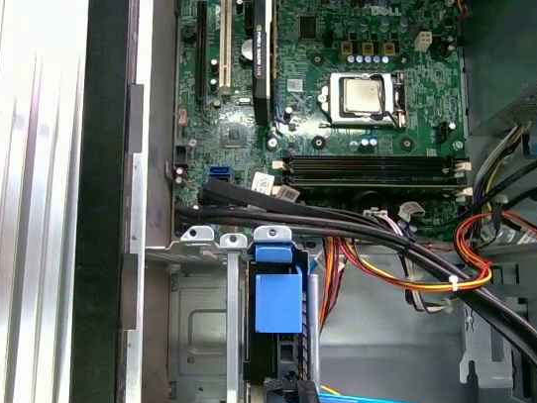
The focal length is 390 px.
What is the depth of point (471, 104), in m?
0.338
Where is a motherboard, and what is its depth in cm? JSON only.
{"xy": [320, 103], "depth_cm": 33.2}
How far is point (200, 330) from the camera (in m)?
0.325
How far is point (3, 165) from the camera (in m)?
0.341
